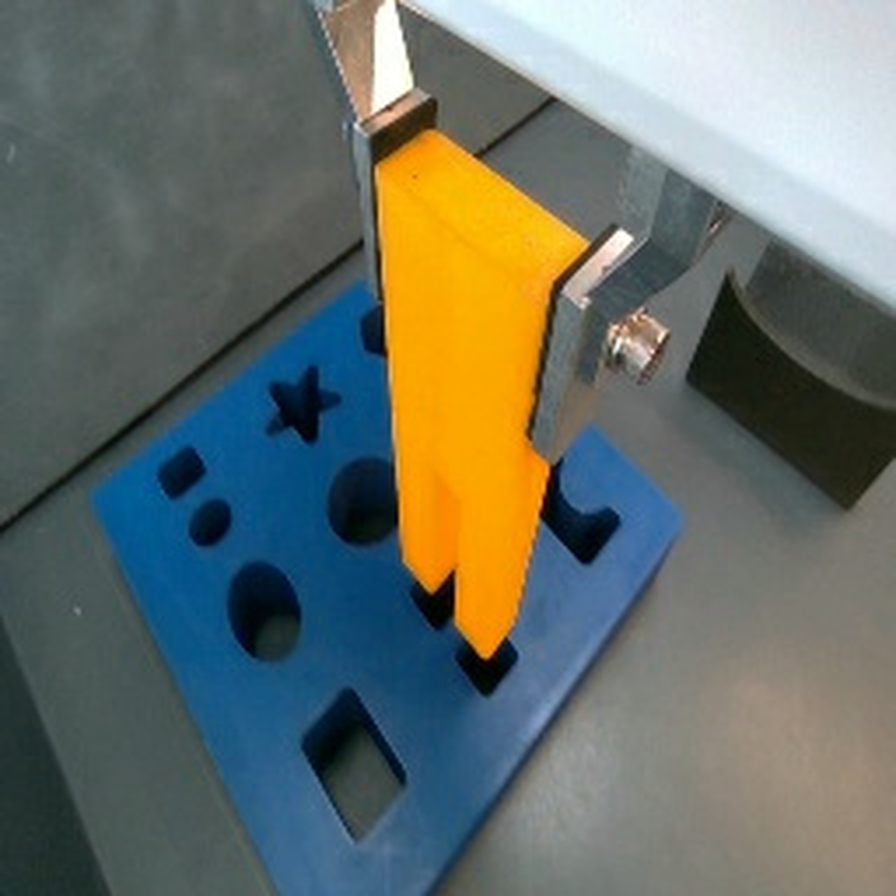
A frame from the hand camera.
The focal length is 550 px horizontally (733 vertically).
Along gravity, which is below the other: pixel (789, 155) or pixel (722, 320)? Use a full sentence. The one that's lower is pixel (722, 320).
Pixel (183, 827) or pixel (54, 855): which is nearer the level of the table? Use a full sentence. Of pixel (183, 827) and pixel (54, 855), pixel (183, 827) is lower.
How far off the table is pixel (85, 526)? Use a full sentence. Measured up from the table, pixel (85, 526) is at 0.0 centimeters.
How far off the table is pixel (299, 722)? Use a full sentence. Pixel (299, 722) is 4.9 centimeters above the table.
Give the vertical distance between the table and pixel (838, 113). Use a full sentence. Relative to the table, the height of pixel (838, 113) is 26.3 centimeters.
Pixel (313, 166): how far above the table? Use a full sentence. Relative to the table, the height of pixel (313, 166) is 4.6 centimeters.
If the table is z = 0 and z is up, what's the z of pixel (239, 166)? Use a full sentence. Measured up from the table, pixel (239, 166) is at 6.3 centimeters.
